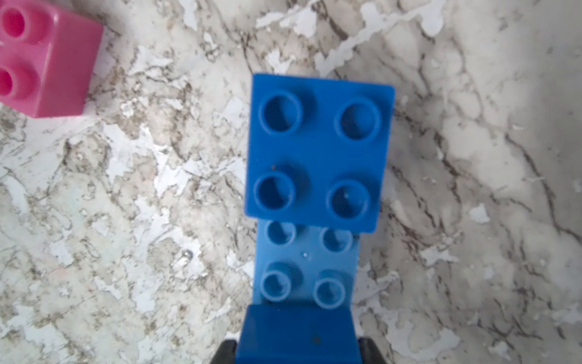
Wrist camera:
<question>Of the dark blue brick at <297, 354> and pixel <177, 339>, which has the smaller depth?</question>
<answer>dark blue brick at <297, 354></answer>
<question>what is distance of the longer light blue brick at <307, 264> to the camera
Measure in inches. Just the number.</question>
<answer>3.4</answer>
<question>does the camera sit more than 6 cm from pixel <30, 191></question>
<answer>yes</answer>
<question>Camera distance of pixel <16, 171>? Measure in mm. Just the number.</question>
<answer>123</answer>
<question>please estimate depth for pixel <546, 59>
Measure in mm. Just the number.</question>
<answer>100</answer>
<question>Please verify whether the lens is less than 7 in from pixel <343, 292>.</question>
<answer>yes</answer>
